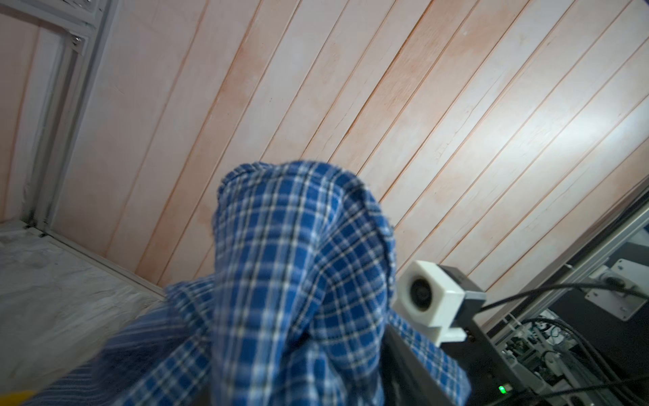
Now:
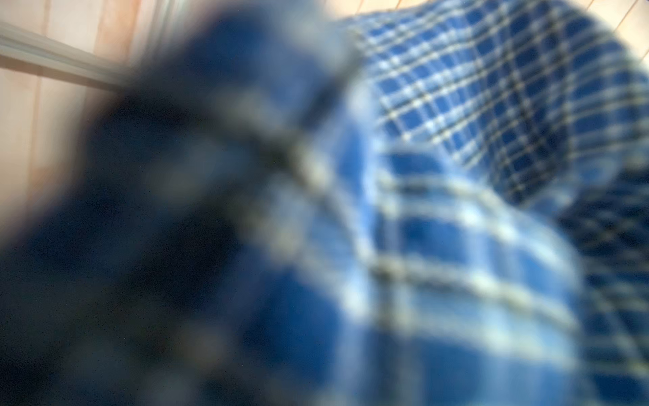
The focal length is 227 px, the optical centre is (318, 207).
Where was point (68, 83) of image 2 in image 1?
out of view
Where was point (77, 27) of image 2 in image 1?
out of view
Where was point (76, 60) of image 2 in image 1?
out of view
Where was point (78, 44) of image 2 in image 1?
out of view
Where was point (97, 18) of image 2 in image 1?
out of view
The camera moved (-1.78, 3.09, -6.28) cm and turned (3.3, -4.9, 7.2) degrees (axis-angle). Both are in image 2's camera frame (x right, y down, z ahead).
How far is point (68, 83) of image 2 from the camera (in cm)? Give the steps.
Same point in image 1: out of view, so can't triangulate
Depth by eye ≈ 35.8 cm
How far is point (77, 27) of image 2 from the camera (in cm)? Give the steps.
Same point in image 1: out of view, so can't triangulate
Depth by eye ≈ 33.9 cm
